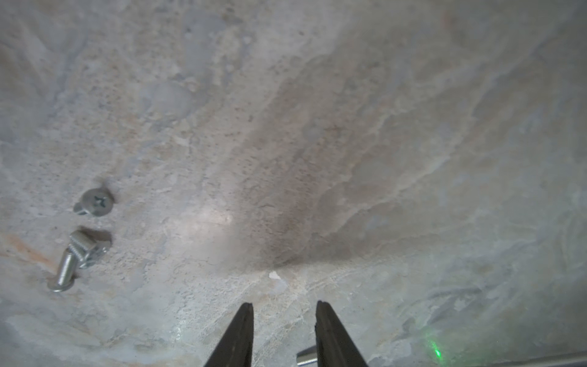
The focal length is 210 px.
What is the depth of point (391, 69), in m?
0.083
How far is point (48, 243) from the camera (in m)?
0.107
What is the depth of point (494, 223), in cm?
10.9
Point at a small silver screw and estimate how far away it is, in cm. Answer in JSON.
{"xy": [62, 282], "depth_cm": 10.8}
